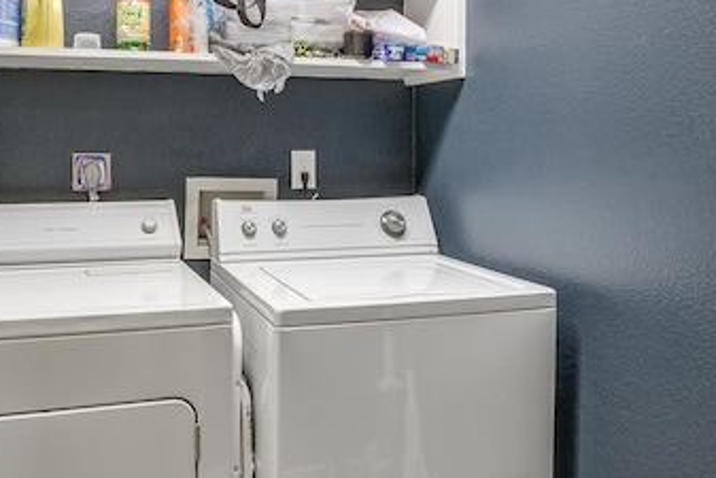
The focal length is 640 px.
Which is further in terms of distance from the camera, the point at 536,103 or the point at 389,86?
the point at 389,86

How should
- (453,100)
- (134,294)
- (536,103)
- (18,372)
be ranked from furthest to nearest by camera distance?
(453,100) → (536,103) → (134,294) → (18,372)

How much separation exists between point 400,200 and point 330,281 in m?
0.61

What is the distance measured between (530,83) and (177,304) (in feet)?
3.56

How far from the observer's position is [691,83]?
1.35m

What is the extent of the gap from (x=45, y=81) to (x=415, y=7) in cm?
126

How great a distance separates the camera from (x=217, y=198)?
2.03 m

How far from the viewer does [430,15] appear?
2.12 meters

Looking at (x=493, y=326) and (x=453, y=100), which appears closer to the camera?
(x=493, y=326)

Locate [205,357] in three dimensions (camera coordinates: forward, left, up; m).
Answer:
(1.40, 0.34, -0.26)

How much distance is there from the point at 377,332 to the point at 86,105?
44.7 inches

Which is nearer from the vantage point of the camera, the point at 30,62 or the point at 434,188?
the point at 30,62

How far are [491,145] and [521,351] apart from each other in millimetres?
614

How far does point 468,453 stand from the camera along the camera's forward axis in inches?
63.1

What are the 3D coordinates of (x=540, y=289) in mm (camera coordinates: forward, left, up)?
(1676, -423, -113)

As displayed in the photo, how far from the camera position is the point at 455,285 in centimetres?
173

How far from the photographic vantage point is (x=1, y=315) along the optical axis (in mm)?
1228

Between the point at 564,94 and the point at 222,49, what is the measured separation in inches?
34.7

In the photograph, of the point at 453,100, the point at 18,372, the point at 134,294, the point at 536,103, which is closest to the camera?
the point at 18,372

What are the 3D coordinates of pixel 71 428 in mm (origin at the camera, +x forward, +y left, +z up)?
(1286, 587, -387)

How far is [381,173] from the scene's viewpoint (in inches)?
91.1

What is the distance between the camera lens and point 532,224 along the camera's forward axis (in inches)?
71.7

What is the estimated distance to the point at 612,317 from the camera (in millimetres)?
1588
